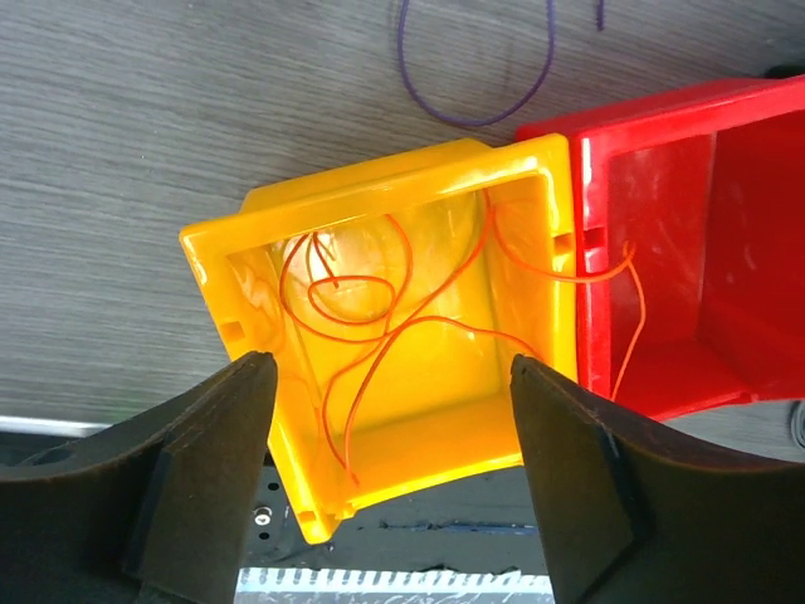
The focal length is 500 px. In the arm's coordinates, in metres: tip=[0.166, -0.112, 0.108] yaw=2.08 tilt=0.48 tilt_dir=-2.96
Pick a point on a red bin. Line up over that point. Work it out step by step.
Red bin: pixel (688, 175)
Spot straight below the gripper: (360, 263)
Offset right in the picture: about 0.161 m
Offset up in the picture: about 0.038 m
Picture right, in the arm's axes = (cos(yaw), sin(yaw)) = (cos(2.08), sin(2.08)) = (-0.487, 0.873)
Picture up, in the arm's axes = (-sin(yaw), cos(yaw)) = (-0.873, -0.487)
Move = offset right * picture right + offset up * picture up = 0.161 * (-0.487, 0.873) + 0.038 * (-0.873, -0.487) = (-0.112, 0.122) m
Goal = tip + move = (0.166, -0.112) + (-0.112, 0.122) = (0.054, 0.010) m
Length of the move = sqrt((-0.112)^2 + 0.122^2) = 0.166 m
Lined up before moving (within 0.02 m)? 0.166 >= 0.02, so no
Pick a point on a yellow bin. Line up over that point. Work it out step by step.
Yellow bin: pixel (432, 422)
Spot straight below the gripper: (360, 263)
Offset right in the picture: about 0.037 m
Offset up in the picture: about -0.093 m
Picture right, in the arm's axes = (cos(yaw), sin(yaw)) = (cos(2.08), sin(2.08)) = (-0.487, 0.873)
Picture up, in the arm's axes = (-sin(yaw), cos(yaw)) = (-0.873, -0.487)
Move = offset right * picture right + offset up * picture up = 0.037 * (-0.487, 0.873) + (-0.093) * (-0.873, -0.487) = (0.063, 0.078) m
Goal = tip + move = (0.166, -0.112) + (0.063, 0.078) = (0.229, -0.034) m
Length of the move = sqrt(0.063^2 + 0.078^2) = 0.100 m
Lined up before moving (within 0.02 m)? 0.100 >= 0.02, so no
